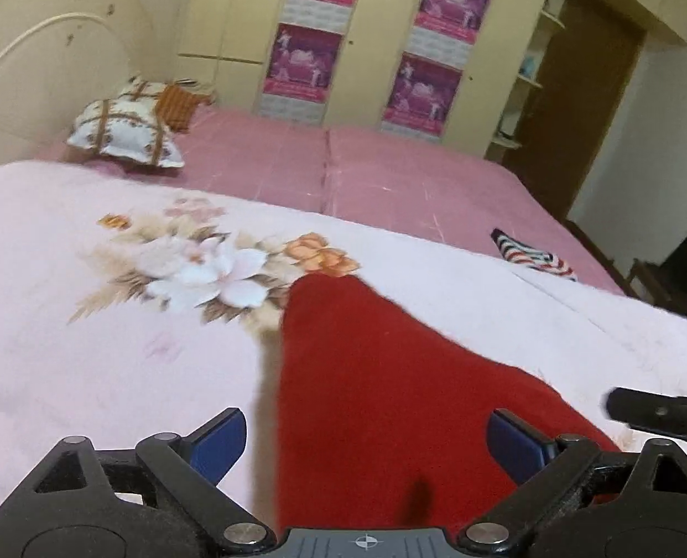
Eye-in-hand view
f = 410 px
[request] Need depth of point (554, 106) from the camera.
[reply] About 2.7 m.
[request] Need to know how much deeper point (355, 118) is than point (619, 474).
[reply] About 2.3 m.
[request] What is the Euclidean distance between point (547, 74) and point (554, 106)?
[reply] About 0.3 m.
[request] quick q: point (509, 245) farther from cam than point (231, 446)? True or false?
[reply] True.
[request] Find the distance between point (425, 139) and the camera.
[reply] About 2.5 m.
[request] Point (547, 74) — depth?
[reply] About 2.5 m.
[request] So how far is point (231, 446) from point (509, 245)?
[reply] About 1.1 m.
